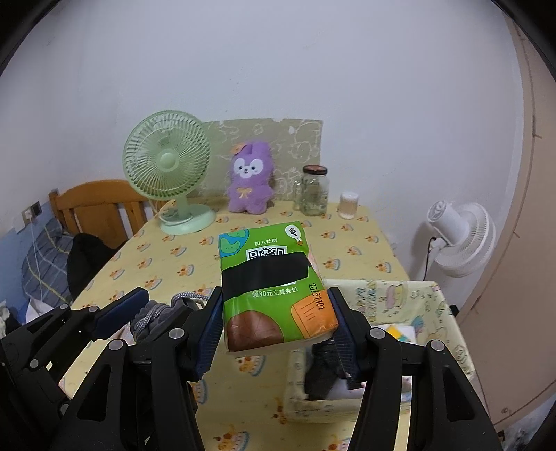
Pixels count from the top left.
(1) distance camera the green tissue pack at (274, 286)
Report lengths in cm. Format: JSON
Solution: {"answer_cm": 10.2}
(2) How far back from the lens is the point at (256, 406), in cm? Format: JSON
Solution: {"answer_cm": 19.7}
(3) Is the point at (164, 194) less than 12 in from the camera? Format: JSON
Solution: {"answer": false}
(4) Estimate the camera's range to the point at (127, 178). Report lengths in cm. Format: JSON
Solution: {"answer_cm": 39.1}
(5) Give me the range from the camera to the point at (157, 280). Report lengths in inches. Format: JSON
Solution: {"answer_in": 15.0}
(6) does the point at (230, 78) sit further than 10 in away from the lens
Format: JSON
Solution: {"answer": true}
